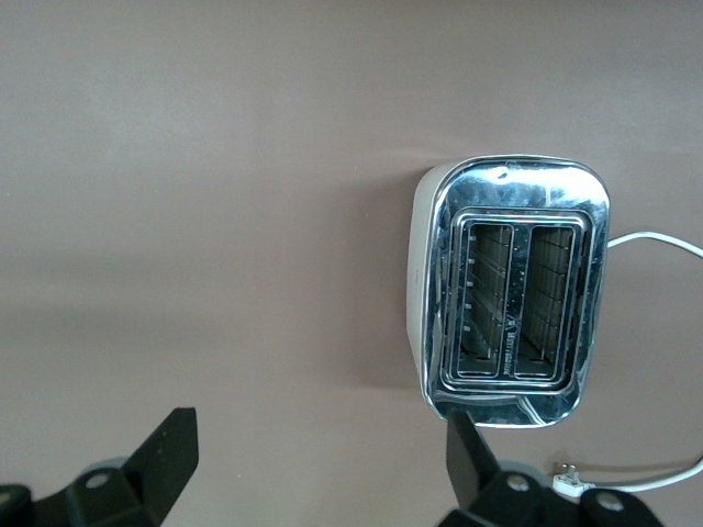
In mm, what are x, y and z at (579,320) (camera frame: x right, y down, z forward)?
(198, 48, 372)

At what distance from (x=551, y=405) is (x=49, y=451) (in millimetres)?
689

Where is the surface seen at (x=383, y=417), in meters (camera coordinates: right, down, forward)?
(0.041, 0.214, 0.597)

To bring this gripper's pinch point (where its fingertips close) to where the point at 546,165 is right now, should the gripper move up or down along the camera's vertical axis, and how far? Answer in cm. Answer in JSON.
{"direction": "up", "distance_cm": 14.2}

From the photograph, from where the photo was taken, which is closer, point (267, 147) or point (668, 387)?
point (267, 147)

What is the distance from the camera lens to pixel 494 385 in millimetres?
388

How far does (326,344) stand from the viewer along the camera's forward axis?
1.891 feet

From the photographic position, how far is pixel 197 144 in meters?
0.53

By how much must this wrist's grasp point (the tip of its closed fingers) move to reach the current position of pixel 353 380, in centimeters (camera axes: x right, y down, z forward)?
(0.9, 9.9, 42.3)

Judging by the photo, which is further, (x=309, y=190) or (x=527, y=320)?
(x=309, y=190)

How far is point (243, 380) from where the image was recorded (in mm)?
591

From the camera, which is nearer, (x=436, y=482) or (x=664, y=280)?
(x=664, y=280)

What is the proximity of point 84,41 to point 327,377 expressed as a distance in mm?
520

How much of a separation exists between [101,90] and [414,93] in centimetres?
38.4

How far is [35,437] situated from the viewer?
61.8 centimetres

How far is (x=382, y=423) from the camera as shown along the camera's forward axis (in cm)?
59.9

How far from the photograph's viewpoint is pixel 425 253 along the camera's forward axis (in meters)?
0.38

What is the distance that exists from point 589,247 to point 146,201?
50.6cm

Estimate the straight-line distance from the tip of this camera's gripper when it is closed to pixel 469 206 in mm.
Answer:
243

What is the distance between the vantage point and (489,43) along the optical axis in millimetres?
497

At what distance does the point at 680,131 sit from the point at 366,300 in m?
0.44

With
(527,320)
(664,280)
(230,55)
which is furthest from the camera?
(664,280)

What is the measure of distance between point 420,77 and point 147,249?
0.41 metres

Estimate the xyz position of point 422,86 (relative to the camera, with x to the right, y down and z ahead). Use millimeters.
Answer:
(81, -215, 508)

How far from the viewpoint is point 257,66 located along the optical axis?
0.51 m

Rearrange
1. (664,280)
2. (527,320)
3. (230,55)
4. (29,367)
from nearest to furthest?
(527,320)
(230,55)
(664,280)
(29,367)

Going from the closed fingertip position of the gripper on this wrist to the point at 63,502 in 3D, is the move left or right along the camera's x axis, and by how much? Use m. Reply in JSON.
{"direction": "left", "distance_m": 0.059}
